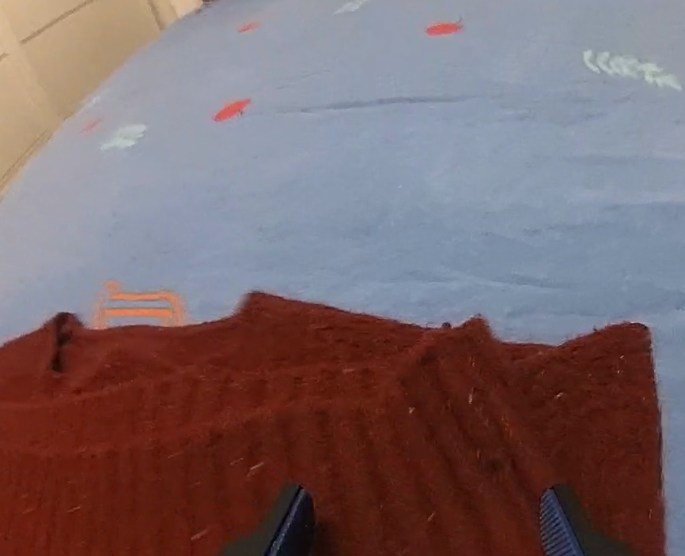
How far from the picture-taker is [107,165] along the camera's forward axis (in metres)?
0.512

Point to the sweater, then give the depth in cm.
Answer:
(281, 458), 14.5 cm

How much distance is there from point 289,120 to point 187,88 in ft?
0.948

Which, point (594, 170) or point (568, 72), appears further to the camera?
point (568, 72)

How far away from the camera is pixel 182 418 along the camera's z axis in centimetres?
17.2

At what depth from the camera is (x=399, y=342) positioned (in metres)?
0.177

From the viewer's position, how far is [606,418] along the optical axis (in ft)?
0.409

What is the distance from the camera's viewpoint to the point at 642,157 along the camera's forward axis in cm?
25.3

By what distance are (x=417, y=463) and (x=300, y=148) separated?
283mm

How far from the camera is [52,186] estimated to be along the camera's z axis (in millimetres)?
560

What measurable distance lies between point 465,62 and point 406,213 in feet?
0.730

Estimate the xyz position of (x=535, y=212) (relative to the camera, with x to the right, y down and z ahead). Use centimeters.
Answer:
(9.9, -3.7, 24.2)

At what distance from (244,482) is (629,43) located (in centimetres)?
48.8

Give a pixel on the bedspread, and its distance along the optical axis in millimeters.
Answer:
[520,182], 263 millimeters

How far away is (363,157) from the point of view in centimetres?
32.7

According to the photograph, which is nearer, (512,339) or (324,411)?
(324,411)

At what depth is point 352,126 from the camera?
0.365 meters

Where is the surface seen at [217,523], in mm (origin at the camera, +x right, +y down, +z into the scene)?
(-42, 74, 137)

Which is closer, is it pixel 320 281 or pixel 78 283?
pixel 320 281
